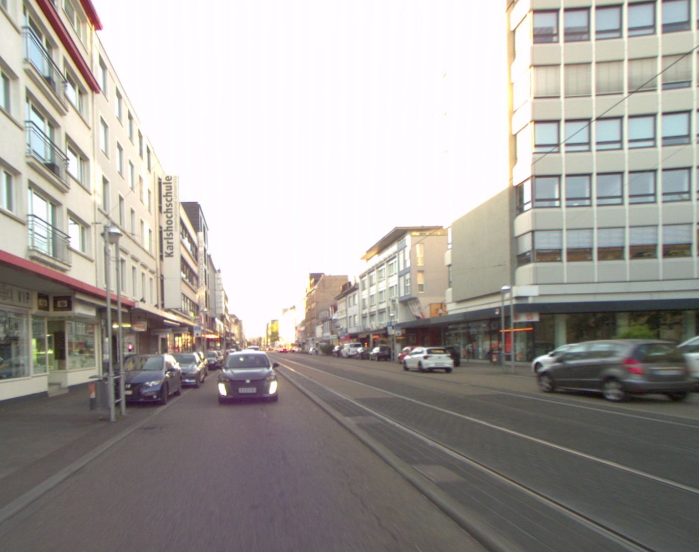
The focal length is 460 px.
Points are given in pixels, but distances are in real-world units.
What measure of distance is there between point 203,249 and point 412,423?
53325 millimetres

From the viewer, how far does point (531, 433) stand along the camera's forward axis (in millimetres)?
8314

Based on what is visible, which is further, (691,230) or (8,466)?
(691,230)

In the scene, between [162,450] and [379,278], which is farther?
[379,278]

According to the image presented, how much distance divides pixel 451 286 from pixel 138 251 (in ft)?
86.2

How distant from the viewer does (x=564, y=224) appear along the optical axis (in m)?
31.1

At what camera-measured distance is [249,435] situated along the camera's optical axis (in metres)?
8.20

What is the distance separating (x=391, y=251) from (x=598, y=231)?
92.6ft

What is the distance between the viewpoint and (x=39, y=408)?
11.3 meters

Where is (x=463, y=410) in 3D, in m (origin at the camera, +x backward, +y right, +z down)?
(-11.05, 2.51, 3.13)

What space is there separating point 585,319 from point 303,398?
29500 millimetres

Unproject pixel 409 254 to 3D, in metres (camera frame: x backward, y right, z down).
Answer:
(-51.23, 5.50, -1.88)

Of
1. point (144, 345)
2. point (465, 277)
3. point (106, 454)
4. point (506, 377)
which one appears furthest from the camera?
point (465, 277)

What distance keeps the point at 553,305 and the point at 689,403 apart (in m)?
17.3

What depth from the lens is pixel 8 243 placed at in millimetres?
11435

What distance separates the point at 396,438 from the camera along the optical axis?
778cm

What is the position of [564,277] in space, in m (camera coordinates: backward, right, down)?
(-30.73, 12.04, 0.41)

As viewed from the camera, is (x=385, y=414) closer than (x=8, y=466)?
No

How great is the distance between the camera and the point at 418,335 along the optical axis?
5384 cm

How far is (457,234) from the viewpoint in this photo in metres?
40.2

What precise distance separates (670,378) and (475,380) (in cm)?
1038

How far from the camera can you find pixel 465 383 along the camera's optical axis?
20130 mm

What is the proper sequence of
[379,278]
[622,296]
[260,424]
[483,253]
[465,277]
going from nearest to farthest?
1. [260,424]
2. [622,296]
3. [483,253]
4. [465,277]
5. [379,278]
